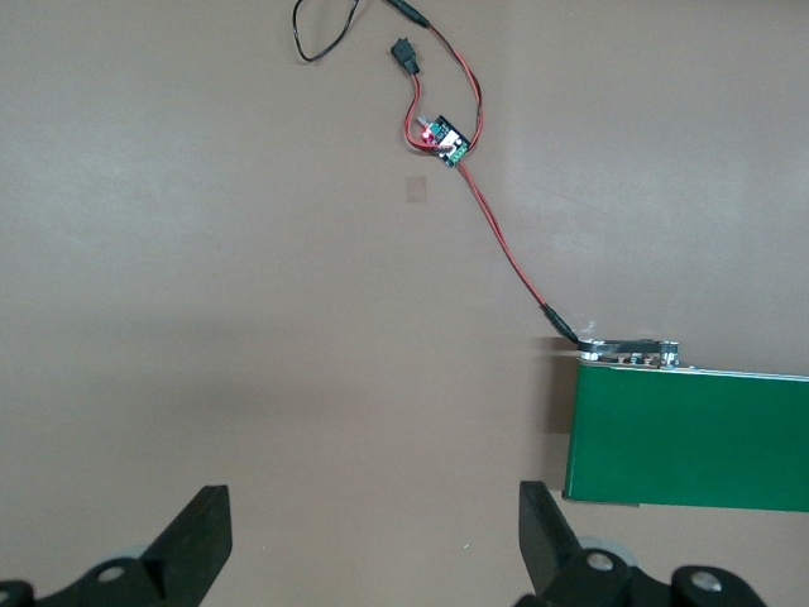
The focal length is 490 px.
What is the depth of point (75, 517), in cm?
59.2
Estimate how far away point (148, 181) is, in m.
0.552
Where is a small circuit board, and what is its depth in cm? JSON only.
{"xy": [439, 133], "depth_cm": 54.7}
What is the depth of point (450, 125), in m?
0.549
